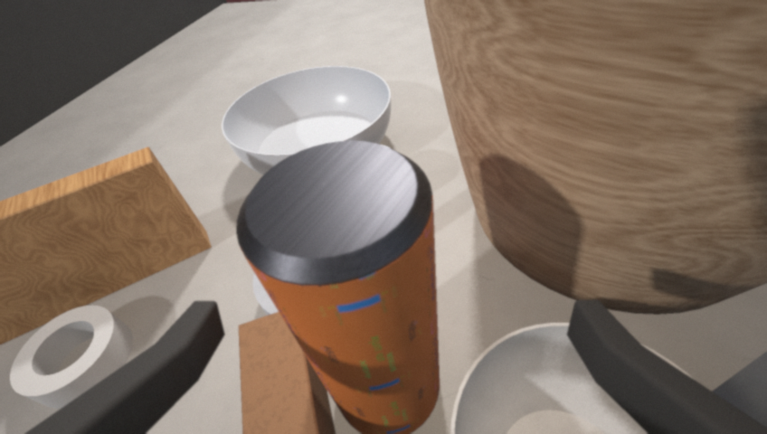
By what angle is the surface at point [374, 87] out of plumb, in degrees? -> 9°
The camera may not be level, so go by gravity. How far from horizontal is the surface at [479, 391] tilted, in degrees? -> 70°
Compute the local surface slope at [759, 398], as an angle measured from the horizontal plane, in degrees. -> 90°
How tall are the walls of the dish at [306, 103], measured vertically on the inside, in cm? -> 3.9 cm
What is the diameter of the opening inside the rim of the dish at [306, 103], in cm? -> 14.1 cm
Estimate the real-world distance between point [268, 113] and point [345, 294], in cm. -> 32.5 cm
